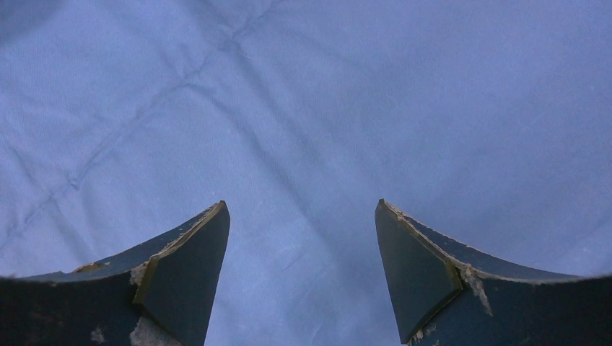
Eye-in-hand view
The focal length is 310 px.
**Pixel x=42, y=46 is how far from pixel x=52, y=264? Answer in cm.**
They're about 18.6 cm apart.

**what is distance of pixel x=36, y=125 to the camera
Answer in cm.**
Close to 26.2 cm.

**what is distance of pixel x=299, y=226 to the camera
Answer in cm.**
That's 24.5 cm.

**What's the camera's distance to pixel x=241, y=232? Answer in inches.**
It's 9.7 in away.

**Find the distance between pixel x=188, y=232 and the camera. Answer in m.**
I'd say 0.103 m.

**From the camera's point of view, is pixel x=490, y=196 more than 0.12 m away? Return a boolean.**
true

